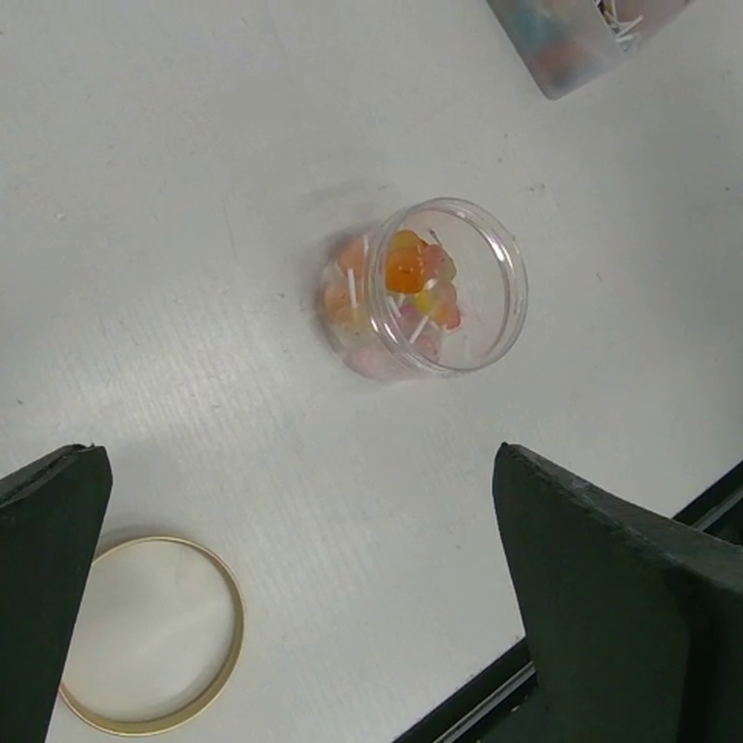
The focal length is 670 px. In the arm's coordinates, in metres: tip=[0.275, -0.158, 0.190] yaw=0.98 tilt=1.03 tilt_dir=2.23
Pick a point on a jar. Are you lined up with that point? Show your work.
Jar: at (522, 288)
Spot straight below the gripper: (128, 446)
Error right in the picture ≈ 0.172 m
Error up in the picture ≈ 0.076 m
Picture right, in the arm's axes = (cos(yaw), sin(yaw)) = (cos(0.98), sin(0.98)) = (0.557, 0.830)
Picture up, in the arm's axes = (-sin(yaw), cos(yaw)) = (-0.830, 0.557)
Move = error right × picture right + error up × picture up = 0.172 × (0.557, 0.830) + 0.076 × (-0.830, 0.557) = (0.033, 0.185) m
Goal = tip + move = (0.275, -0.158) + (0.033, 0.185) = (0.308, 0.027) m
Distance to move = √(0.033² + 0.185²) = 0.188 m
Lined up (within 0.02 m)? 0.188 ≥ 0.02, so no
